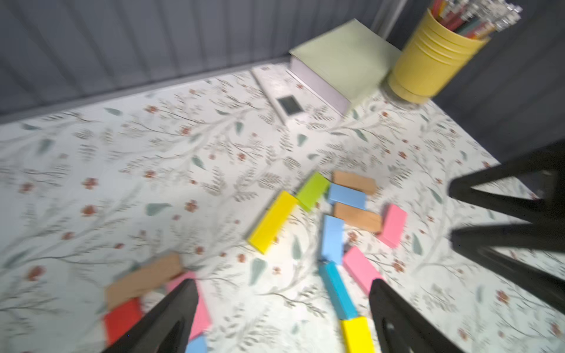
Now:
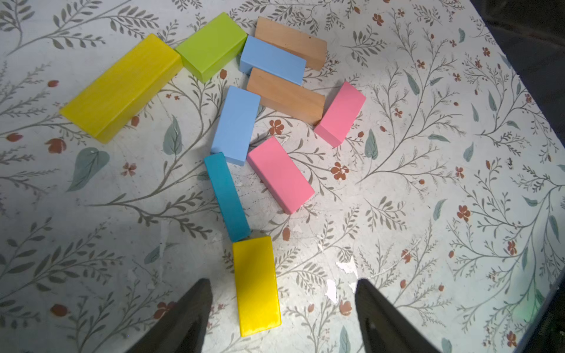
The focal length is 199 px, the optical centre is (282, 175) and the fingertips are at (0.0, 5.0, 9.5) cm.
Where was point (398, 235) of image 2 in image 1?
[452, 316]
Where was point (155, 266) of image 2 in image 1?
[297, 336]
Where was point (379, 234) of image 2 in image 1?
[437, 316]
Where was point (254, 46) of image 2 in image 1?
[335, 189]
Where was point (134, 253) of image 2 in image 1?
[285, 327]
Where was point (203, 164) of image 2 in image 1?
[314, 265]
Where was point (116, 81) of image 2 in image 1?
[271, 219]
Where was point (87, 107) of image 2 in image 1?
[260, 235]
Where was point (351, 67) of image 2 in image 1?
[391, 190]
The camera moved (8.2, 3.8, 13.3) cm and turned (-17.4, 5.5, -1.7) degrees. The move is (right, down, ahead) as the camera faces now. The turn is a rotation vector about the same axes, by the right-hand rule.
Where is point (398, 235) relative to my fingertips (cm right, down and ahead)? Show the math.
Same point in image 1: (452, 316)
Lens distortion: small
Corrected for the turn = (452, 316) rotated by (17.4, -5.5, 1.7) degrees = (399, 237)
Parallax in y = 237 - 235 = 2 px, too small to triangulate
Depth by eye ≈ 20.4 cm
Right of the camera ≈ 12.0 cm
Down from the camera ≈ 5.8 cm
Offset = (right, down, depth) - fingertips = (12.0, 5.8, 20.4) - (0.0, 5.0, 9.5) = (12.0, 0.8, 10.9) cm
Between the fingers? no
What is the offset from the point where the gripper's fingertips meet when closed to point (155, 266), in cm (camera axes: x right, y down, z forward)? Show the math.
Same point in image 1: (297, 336)
Lens distortion: small
Corrected for the turn = (297, 336) rotated by (17.4, -5.5, 1.7) degrees = (274, 254)
Parallax in x = 274 - 155 = 119 px
Pixels from centre = 274 - 282 = -8 px
Depth = (focal length × move right - pixels from centre × move ahead) / parallax = (199 × 8.2 - (-8) × 13.3) / 119 = (1631.8 - (-106.4)) / 119 = 1738.2 / 119 = 14.6 cm
Right of the camera ≈ -9.3 cm
Down from the camera ≈ 6.3 cm
Offset = (right, down, depth) - fingertips = (-9.3, 6.3, 14.6) - (0.0, 5.0, 9.5) = (-9.3, 1.3, 5.1) cm
Between the fingers? no
